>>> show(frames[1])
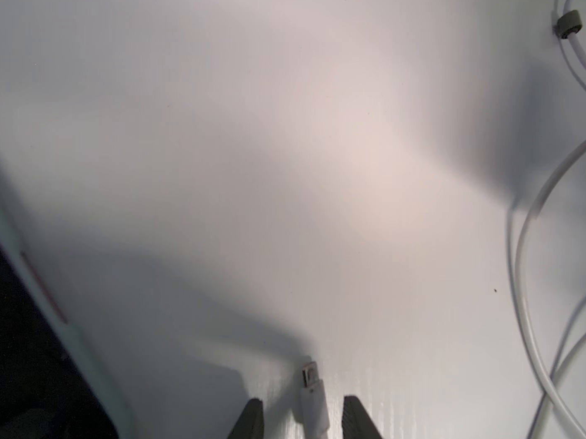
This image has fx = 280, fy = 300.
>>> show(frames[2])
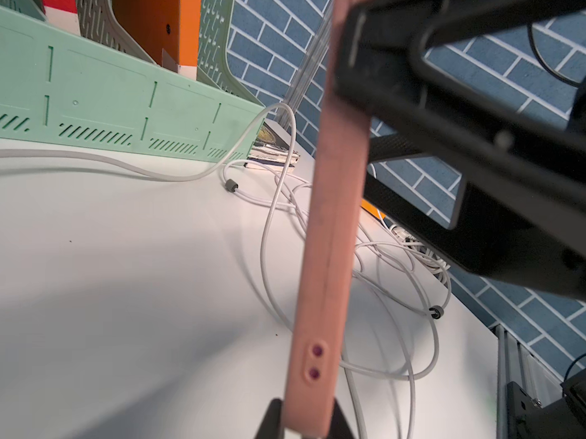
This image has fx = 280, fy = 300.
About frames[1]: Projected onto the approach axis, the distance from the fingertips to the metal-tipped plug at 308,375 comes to 1.0 cm.
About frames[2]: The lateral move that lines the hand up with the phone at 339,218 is 0.9 cm right.
